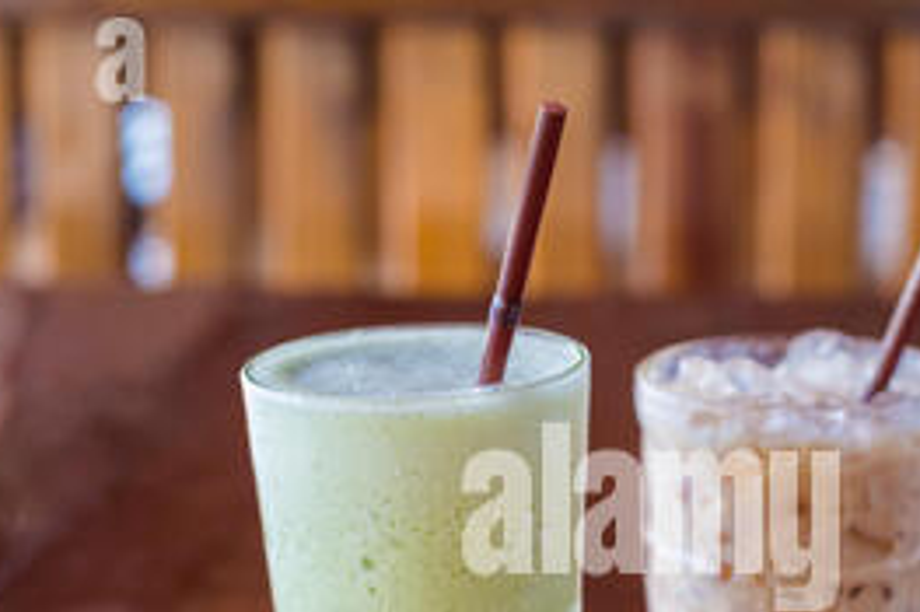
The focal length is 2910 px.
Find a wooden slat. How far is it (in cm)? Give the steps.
Position in the image: (809, 159)
Edge pixels: (806, 292), (813, 26)
Apparent size = √((813 − 806)² + (292 − 26)²) = 266 px
Real size ≈ 16.2 cm
Depth = focal length × real size ÷ apparent size = 2910 × 16.2 ÷ 266 = 177.2 cm
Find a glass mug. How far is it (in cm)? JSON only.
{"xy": [879, 606], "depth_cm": 80.3}
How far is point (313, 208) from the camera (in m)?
1.817
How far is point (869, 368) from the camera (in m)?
0.810
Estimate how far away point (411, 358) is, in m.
0.753
